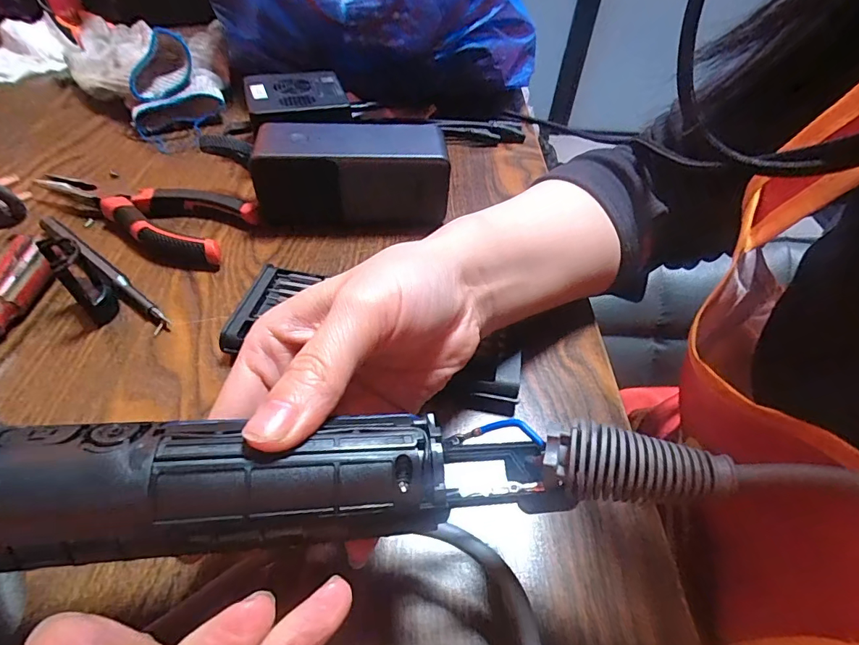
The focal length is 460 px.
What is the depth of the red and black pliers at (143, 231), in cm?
31.2
